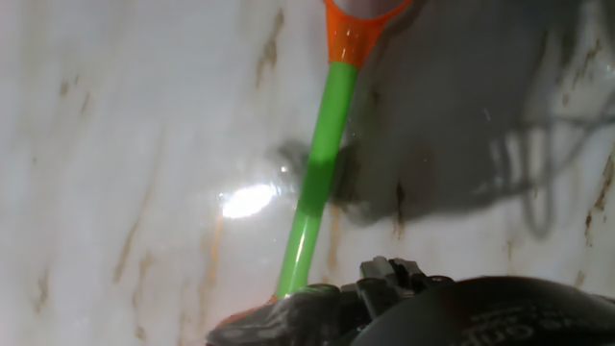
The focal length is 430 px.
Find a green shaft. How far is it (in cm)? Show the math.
Location: (342, 71)
Edges: (303, 178), (329, 185)
Apparent size = sqrt((329 - 303)^2 + (185 - 178)^2) = 27 px
True size: about 1.8 cm
Depth = focal length * true size / apparent size = 430 * 1.8 / 27 = 28.7 cm
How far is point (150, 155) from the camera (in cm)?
31.1
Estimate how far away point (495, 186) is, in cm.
32.5
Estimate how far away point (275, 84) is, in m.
0.309
